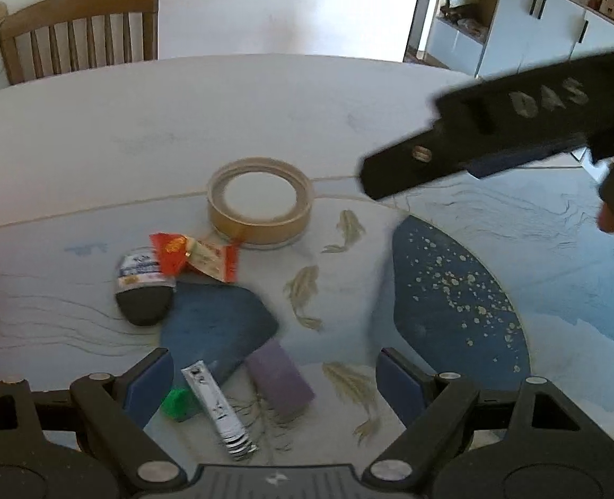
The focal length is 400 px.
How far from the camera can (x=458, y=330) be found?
0.806 feet

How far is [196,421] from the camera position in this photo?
0.603 ft

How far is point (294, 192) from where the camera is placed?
11.21 inches

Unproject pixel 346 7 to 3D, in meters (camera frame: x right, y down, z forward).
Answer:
(0.141, -0.776, 1.100)

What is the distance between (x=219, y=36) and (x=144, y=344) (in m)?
1.099

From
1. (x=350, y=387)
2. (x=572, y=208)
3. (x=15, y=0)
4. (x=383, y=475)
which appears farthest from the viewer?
(x=15, y=0)

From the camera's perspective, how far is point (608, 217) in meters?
0.131

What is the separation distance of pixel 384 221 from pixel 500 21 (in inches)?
99.14

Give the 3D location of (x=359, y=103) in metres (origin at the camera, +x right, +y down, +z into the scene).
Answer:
(0.063, -0.172, 0.444)

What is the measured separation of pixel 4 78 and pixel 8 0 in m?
0.242

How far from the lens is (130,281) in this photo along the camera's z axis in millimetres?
217

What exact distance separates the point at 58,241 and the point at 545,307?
1.226ft

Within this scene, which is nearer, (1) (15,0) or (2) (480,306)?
(2) (480,306)

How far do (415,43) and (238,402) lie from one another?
3.273m

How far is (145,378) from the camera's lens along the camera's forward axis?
0.103m

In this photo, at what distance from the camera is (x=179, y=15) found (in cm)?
95.3

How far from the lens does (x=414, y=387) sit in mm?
103

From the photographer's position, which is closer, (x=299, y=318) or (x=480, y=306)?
(x=299, y=318)

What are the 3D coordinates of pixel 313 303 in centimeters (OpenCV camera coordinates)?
(0.4, 3.4, 24.6)

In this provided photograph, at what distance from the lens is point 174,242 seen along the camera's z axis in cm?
23.5

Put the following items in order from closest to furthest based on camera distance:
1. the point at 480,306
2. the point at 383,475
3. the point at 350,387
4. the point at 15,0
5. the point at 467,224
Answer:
the point at 383,475
the point at 350,387
the point at 480,306
the point at 467,224
the point at 15,0

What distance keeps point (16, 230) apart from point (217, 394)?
210 millimetres

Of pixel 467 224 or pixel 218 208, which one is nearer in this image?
pixel 218 208
